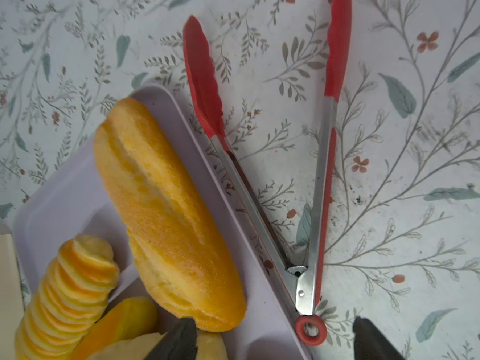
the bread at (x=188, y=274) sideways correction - left: 56 mm
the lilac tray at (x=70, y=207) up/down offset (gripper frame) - down: 47 mm
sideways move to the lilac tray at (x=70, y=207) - left: 225 mm
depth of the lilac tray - 270 mm
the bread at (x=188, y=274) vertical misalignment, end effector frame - down: 31 mm
